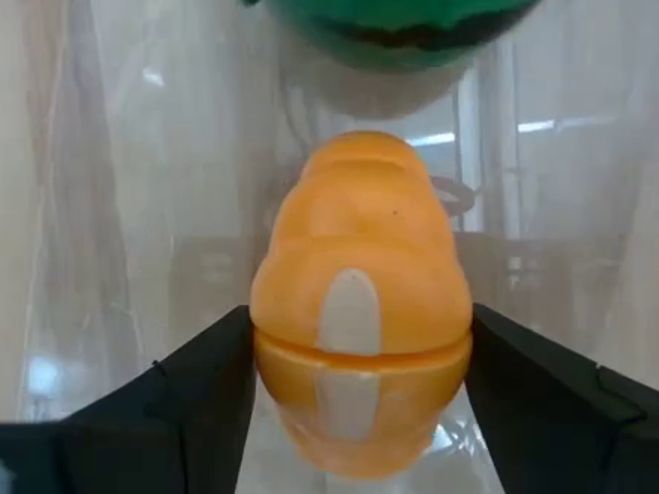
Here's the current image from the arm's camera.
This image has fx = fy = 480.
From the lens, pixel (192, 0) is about 12 centimetres away.
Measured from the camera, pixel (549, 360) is 8 centimetres away.
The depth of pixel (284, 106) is 12 centimetres.
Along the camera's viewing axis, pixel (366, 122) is 12 centimetres out.
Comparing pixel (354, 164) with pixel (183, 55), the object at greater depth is pixel (183, 55).
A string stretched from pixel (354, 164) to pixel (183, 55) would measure 6 centimetres.
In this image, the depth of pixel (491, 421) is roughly 9 centimetres.
